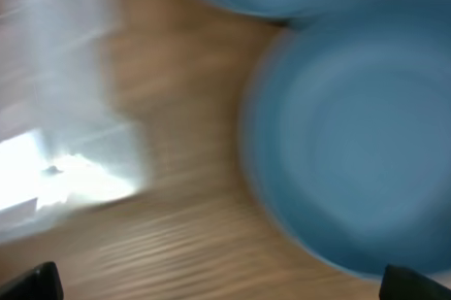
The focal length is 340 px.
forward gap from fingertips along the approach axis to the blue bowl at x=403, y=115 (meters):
0.18
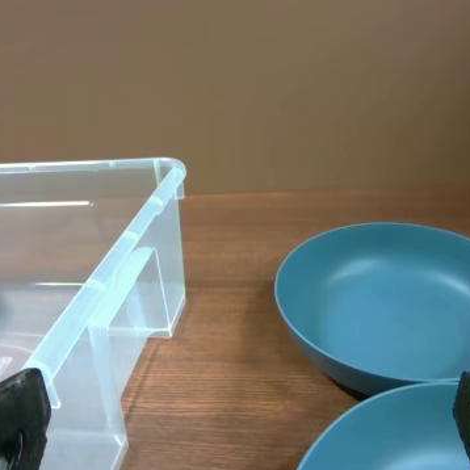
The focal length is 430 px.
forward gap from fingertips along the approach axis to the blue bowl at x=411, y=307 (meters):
0.25
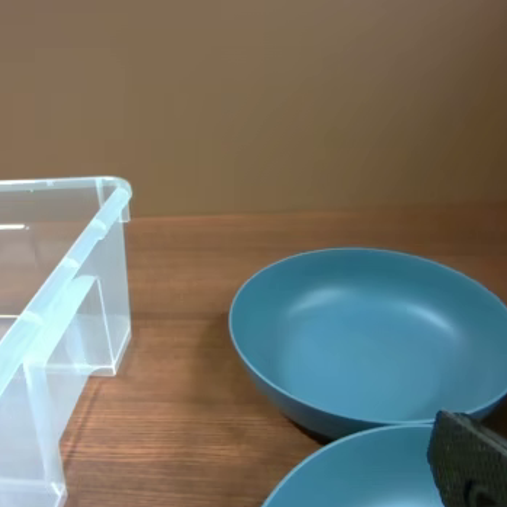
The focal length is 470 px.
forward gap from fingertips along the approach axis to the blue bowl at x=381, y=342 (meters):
0.25
